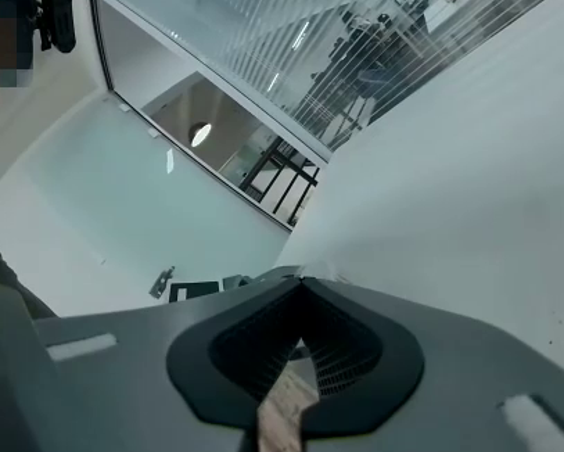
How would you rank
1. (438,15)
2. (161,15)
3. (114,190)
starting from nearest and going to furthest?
(438,15) < (161,15) < (114,190)

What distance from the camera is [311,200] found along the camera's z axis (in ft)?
2.043

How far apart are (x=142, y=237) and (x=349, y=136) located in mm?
1379

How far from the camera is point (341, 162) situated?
0.591 meters

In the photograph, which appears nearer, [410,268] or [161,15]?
[410,268]

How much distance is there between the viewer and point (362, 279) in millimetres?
270

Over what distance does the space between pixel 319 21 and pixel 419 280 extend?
0.598 metres

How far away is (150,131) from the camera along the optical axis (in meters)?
1.358

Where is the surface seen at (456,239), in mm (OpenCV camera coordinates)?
(174, 22, 173)

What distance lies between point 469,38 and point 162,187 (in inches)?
66.79

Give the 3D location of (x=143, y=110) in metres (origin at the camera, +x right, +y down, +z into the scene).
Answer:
(-1.277, -0.953, 1.517)

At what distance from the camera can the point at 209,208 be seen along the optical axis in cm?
149.4

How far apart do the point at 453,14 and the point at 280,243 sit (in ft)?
5.319

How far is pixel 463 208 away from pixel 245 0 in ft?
2.367

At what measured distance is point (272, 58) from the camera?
0.522 metres

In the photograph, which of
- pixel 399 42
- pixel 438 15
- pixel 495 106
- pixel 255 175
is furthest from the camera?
pixel 255 175

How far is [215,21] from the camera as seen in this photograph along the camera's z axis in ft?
1.536

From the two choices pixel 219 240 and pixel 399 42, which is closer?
pixel 399 42

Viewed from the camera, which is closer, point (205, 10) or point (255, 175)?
point (205, 10)

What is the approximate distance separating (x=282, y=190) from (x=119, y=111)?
163.3 centimetres

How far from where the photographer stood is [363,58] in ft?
1.300

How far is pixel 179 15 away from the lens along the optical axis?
0.484m

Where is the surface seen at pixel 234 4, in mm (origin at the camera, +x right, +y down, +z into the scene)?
(-165, -633, 398)
